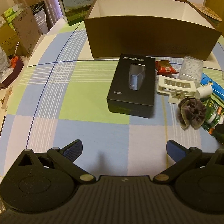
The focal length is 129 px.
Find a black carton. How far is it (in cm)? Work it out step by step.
Position in the image: (132, 86)
Opposite edges: (111, 81), (154, 88)
Apparent size = sqrt((154 - 111)^2 + (88 - 81)^2) = 44 px
Actual size ≈ 7.7 cm
Distance = focal length * actual size / apparent size = 129 * 7.7 / 44 = 22.6 cm
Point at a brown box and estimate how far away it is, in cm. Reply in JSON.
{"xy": [153, 38], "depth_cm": 26.1}
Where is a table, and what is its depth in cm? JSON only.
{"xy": [58, 86], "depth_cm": 28.0}
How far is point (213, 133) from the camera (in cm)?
21.8
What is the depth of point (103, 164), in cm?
20.4
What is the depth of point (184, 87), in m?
0.251
